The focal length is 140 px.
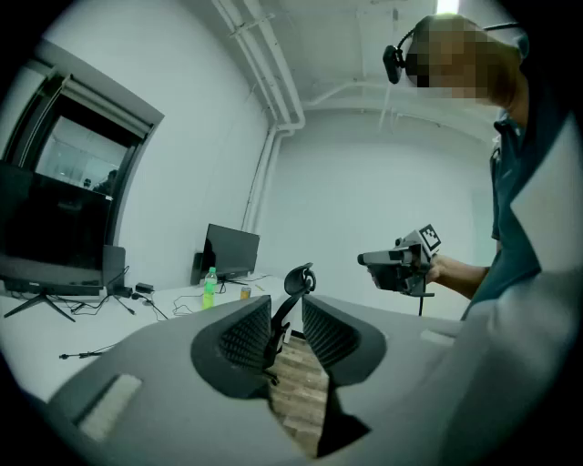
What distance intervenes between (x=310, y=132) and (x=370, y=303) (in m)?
2.440

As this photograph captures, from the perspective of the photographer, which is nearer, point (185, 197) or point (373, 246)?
point (185, 197)

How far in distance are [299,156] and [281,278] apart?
165.0 centimetres

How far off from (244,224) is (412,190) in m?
2.042

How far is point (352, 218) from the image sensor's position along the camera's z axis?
1493 mm

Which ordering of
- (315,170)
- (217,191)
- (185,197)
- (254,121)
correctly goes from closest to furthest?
(185,197) → (217,191) → (254,121) → (315,170)

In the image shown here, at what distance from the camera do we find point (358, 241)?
4.748 feet

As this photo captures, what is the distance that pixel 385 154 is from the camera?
1.474 meters

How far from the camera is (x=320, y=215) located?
1593 mm

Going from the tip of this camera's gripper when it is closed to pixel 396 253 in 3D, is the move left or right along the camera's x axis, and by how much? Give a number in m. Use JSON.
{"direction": "right", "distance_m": 0.210}

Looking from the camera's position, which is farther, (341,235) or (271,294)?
(341,235)

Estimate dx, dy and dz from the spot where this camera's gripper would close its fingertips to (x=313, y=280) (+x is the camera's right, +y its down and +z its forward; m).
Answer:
(0.134, 0.249, 0.693)

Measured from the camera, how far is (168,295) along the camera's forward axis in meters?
0.596

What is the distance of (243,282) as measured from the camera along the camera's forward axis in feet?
3.951

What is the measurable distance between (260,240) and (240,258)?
0.626 metres

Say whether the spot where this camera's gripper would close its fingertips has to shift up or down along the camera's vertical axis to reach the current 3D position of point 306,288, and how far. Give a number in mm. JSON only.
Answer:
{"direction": "down", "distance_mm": 294}

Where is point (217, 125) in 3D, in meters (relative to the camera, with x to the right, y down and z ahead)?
(-0.600, -0.875, 0.881)

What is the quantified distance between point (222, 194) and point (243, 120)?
824 millimetres

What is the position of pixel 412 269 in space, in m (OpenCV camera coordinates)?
(0.266, 0.084, 0.237)

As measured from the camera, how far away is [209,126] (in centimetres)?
81.6

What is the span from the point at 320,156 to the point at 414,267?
183.9 centimetres

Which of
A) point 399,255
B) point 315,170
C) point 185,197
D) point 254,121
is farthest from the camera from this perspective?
point 315,170

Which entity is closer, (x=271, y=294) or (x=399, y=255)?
(x=399, y=255)

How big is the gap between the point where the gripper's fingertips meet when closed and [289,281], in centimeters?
65.2

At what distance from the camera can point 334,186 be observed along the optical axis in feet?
5.231

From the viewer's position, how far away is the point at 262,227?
1.743 meters

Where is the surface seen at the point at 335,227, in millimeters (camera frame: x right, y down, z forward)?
(518, -39, 1531)
